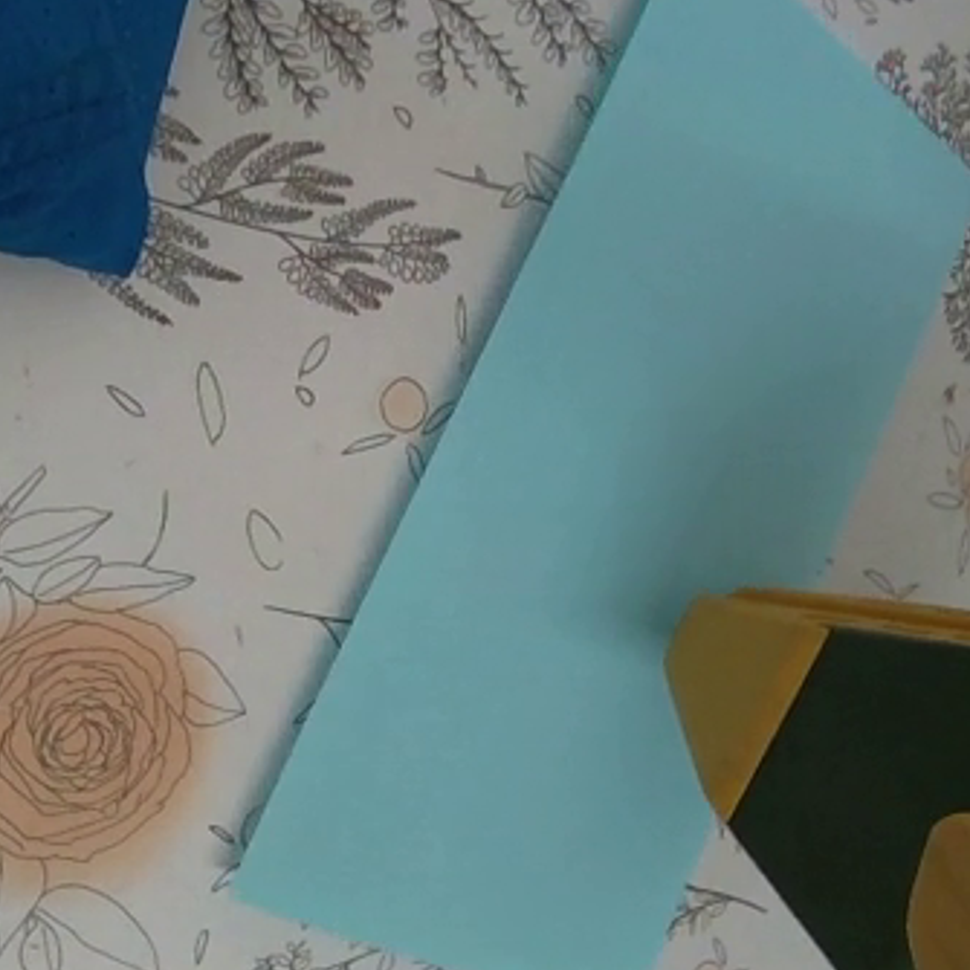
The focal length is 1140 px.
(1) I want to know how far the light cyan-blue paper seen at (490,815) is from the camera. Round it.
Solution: ~21 cm
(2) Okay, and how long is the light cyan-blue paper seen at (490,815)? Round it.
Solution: ~20 cm
